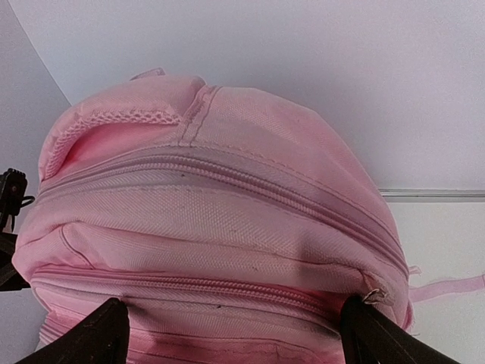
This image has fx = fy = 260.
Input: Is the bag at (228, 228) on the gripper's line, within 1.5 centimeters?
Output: Nope.
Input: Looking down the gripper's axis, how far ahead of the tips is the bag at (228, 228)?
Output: 1.0 centimeters.
